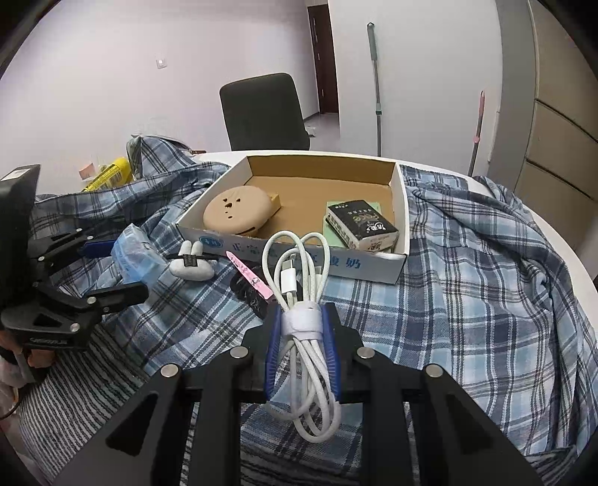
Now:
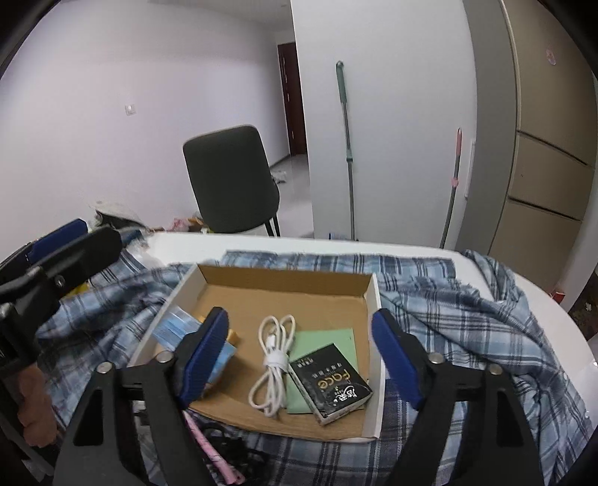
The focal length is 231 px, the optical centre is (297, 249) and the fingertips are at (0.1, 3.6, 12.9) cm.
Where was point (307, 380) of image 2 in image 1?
[343, 216]
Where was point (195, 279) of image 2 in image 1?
[243, 166]
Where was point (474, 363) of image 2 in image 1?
[486, 247]
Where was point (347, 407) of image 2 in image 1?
[378, 235]
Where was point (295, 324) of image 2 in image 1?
[330, 198]
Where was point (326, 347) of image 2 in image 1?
[358, 201]
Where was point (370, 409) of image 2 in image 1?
[398, 246]
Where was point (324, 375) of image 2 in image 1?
[357, 214]
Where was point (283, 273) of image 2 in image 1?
[321, 158]
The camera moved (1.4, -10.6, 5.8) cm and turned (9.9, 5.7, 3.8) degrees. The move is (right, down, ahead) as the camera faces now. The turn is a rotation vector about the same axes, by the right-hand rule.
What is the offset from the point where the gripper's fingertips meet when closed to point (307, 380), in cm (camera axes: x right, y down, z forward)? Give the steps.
Same point in image 1: (343, 216)
Lens distortion: too large to triangulate
Depth ≈ 17.0 cm
Right of the camera ≈ 0.8 cm
Down from the camera ≈ 11.0 cm
Offset = (right, down, depth) - fingertips = (0.8, 11.0, 17.0) - (0.1, 3.6, 12.9) = (0.7, 7.4, 4.1) cm
If I closed now, would that point be between the fingertips? no
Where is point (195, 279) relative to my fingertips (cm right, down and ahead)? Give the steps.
Same point in image 1: (243, 166)
Lens distortion: too large to triangulate
Depth ≈ 29.7 cm
Right of the camera ≈ -14.3 cm
Down from the camera ≈ 4.2 cm
Offset = (right, down, depth) - fingertips = (-14.3, 4.2, 29.7) - (0.1, 3.6, 12.9) = (-14.4, 0.6, 16.8) cm
If I closed now, would that point be between the fingertips? no
